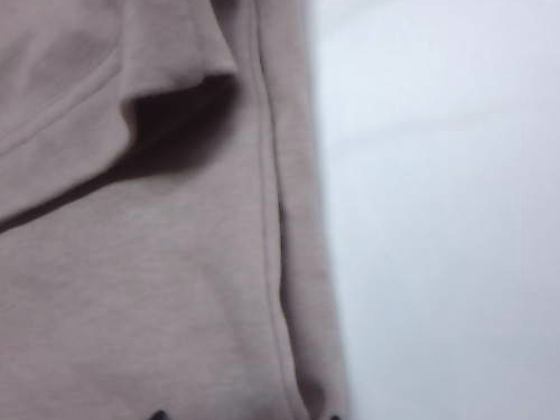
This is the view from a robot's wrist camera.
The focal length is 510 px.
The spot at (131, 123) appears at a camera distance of 134 millimeters.
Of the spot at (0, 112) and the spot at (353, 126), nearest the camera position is the spot at (353, 126).
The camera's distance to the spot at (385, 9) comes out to 120 millimeters.
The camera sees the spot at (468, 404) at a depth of 103 millimeters.
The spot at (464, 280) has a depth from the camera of 106 millimeters.
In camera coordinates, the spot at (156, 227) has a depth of 139 millimeters.
